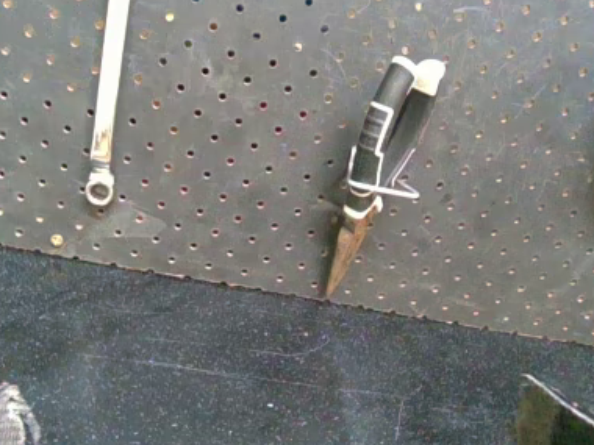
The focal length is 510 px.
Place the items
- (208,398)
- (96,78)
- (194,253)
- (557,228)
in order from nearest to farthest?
(208,398), (96,78), (194,253), (557,228)

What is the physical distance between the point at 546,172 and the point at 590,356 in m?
0.165

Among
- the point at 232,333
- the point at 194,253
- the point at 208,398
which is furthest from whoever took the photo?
the point at 194,253

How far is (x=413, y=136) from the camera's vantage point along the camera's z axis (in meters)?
0.337

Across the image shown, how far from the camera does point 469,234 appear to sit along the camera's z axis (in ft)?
1.225

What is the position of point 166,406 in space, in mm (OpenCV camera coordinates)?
(-70, 98, 264)

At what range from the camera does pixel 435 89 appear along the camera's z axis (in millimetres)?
312

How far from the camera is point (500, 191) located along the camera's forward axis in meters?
0.363

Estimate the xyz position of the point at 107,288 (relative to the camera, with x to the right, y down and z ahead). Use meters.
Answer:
(-0.126, 0.044, 0.326)

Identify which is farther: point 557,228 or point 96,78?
point 557,228

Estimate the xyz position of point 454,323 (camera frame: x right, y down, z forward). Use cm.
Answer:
(12.1, 7.9, 40.4)

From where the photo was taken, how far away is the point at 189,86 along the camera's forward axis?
307 mm

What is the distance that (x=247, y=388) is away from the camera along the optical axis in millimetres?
291

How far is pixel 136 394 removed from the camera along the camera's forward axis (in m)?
0.265

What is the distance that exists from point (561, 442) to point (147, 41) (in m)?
0.287

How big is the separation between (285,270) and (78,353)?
5.95 inches

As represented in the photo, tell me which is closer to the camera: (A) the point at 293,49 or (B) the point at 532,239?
(A) the point at 293,49

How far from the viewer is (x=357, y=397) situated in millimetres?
309

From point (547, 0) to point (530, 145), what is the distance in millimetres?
90

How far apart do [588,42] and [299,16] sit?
183 mm

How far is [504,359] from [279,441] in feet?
0.653

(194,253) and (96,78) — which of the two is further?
(194,253)

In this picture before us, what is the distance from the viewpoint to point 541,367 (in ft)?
1.276
